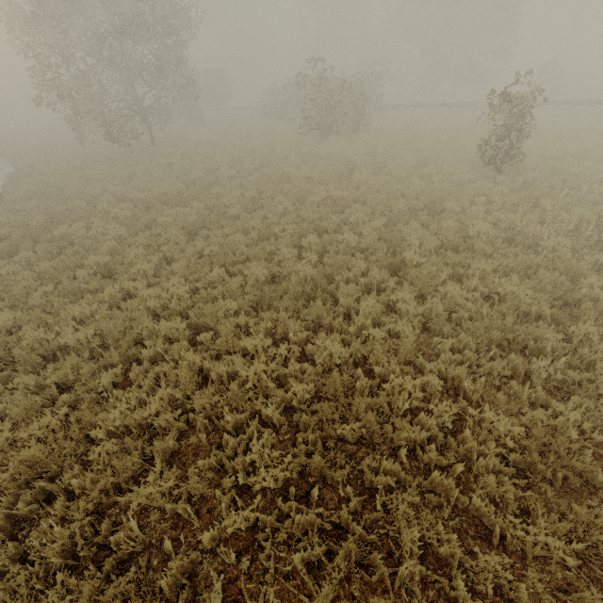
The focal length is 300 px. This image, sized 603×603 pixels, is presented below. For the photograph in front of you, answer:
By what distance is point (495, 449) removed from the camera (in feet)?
12.8

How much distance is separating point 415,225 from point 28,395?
32.3ft

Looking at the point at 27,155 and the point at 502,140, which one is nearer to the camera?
the point at 502,140

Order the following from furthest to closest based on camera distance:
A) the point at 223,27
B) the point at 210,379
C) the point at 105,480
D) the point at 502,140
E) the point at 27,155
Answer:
1. the point at 223,27
2. the point at 27,155
3. the point at 502,140
4. the point at 210,379
5. the point at 105,480

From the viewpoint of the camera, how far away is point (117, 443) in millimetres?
4395

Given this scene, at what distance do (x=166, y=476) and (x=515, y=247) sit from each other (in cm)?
950

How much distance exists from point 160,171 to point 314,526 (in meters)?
19.2

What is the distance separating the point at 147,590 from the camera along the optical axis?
3330 mm

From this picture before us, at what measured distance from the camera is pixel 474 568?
3.15 meters

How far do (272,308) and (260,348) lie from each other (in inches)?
54.5

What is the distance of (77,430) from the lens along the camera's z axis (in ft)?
15.4

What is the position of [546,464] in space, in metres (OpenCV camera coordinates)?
(2.93, 1.95, 3.60)

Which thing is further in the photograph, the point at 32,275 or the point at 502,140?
the point at 502,140

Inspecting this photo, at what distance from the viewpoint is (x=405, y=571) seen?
9.97 ft

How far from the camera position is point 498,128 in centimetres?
1096

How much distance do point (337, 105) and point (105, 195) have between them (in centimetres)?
1593

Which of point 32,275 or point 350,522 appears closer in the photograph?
point 350,522

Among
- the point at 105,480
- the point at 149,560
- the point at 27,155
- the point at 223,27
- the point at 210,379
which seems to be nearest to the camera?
the point at 149,560

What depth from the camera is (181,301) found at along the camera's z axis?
23.3 feet

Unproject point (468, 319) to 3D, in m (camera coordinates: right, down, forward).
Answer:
(3.47, 0.38, 6.25)

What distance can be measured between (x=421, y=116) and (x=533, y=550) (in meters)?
29.5

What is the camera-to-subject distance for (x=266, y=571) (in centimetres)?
337

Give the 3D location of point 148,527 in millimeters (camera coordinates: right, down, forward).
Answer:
(-1933, 2849, 3807)
